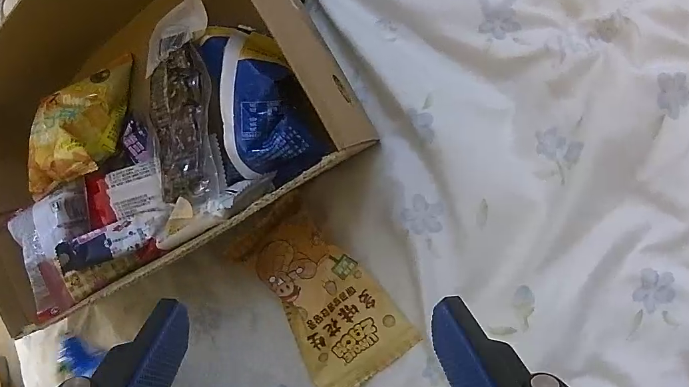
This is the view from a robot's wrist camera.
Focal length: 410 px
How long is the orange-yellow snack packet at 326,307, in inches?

3.8 inches

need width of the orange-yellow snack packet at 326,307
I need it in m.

0.051 metres

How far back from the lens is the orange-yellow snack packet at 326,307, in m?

0.206 metres

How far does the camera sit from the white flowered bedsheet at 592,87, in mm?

160 millimetres

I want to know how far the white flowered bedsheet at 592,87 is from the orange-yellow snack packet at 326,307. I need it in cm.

17.6 centimetres

